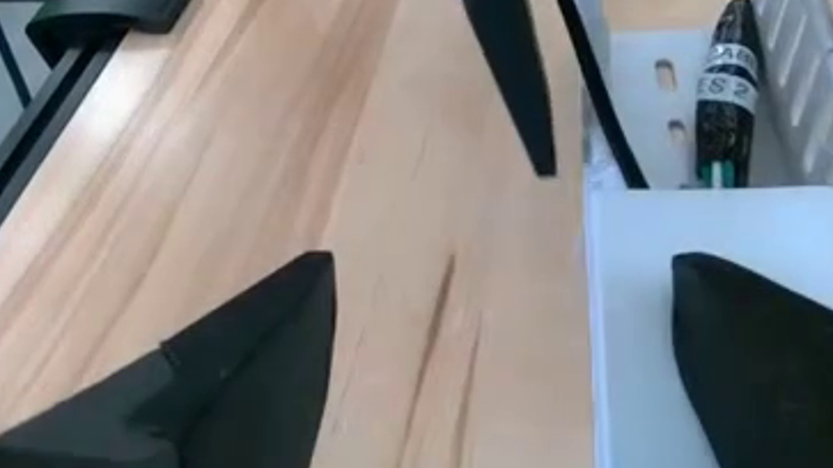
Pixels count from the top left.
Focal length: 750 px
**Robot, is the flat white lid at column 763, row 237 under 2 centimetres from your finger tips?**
No

